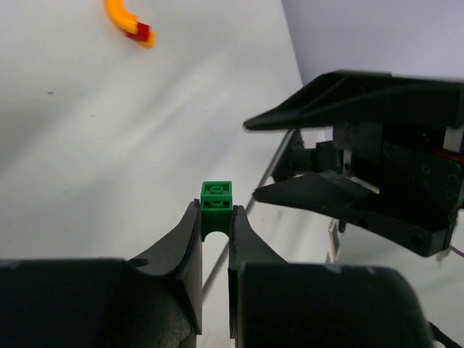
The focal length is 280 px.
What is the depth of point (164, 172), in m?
0.353
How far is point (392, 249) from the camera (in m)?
1.122
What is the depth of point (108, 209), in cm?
28.9
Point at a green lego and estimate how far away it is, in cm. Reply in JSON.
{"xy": [216, 192], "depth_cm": 14.5}
